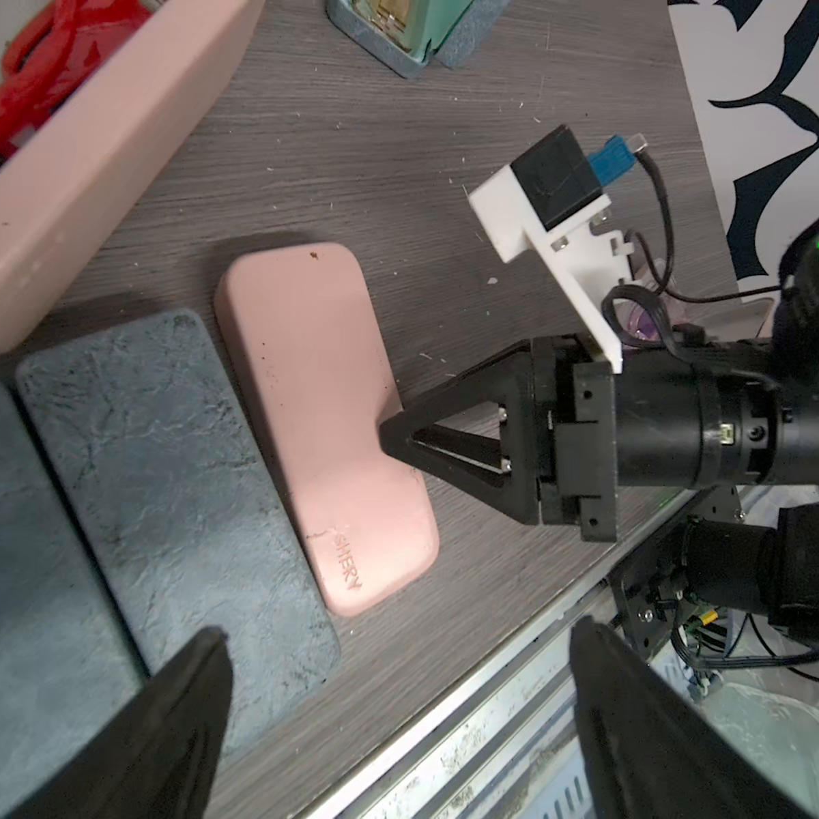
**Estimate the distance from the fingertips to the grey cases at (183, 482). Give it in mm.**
114 mm

